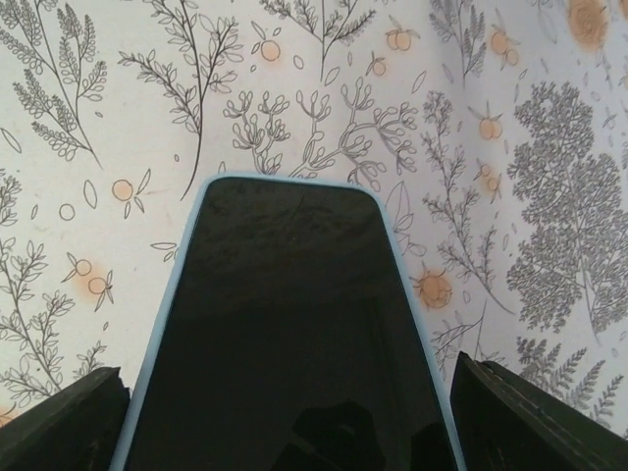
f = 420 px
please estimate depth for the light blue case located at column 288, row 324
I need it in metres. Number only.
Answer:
0.118
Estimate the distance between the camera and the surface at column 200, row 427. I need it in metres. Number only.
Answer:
0.089
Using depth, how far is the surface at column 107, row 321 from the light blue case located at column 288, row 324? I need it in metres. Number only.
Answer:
0.092
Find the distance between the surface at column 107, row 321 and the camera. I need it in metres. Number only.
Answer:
0.167
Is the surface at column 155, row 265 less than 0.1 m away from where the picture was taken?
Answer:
No.
